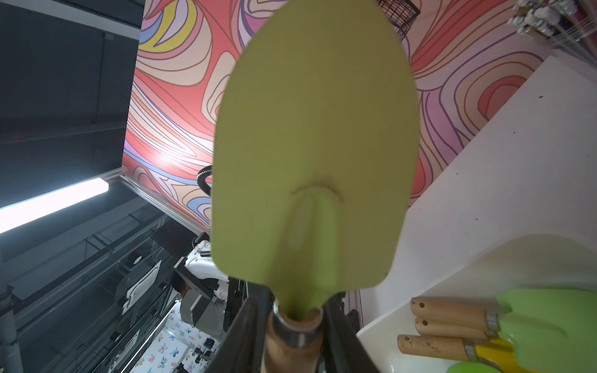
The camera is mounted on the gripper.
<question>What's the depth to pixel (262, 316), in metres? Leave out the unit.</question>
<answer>0.093</answer>
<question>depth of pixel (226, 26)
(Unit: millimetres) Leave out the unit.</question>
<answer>576</answer>
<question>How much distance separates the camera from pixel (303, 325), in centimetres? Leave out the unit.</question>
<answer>7.3</answer>
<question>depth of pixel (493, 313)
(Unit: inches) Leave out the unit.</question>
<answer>9.4</answer>
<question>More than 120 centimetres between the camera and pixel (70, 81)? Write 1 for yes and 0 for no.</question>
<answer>1</answer>
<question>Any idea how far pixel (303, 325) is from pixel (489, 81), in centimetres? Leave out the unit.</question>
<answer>68.0</answer>
